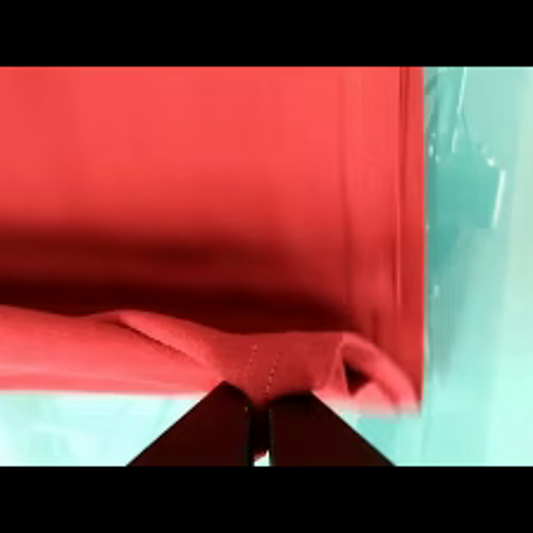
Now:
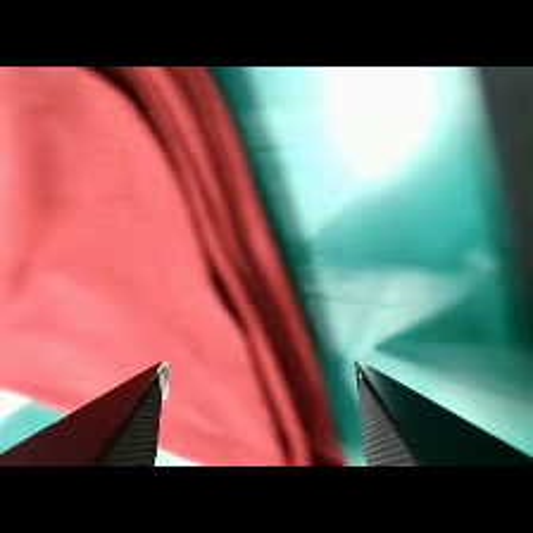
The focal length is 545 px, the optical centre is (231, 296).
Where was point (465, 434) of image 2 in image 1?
on the gripper
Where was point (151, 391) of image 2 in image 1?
on the gripper
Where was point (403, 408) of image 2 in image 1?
on the gripper
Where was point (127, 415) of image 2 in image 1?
on the gripper
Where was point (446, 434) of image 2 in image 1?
on the gripper
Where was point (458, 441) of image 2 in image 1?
on the gripper
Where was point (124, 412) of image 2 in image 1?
on the gripper
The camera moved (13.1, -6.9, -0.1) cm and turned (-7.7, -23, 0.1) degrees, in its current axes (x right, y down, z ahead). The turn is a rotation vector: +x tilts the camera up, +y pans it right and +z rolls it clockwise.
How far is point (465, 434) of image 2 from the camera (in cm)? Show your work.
In image 1: it moves with the camera, so can't triangulate
Depth: about 11.9 cm
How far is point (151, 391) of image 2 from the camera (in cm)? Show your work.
In image 1: it moves with the camera, so can't triangulate
Depth: about 14.7 cm
